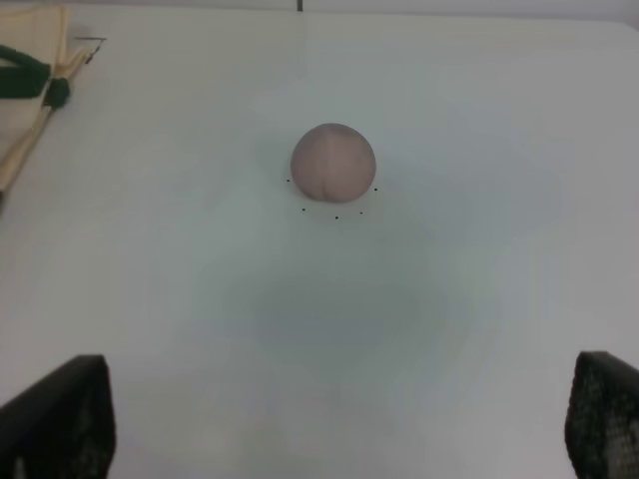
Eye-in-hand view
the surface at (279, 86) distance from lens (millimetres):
624
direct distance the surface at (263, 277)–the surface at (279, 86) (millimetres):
254
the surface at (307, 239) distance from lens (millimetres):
481
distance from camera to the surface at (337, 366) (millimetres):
402
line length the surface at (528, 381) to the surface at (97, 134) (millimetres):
439
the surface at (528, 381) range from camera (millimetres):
392
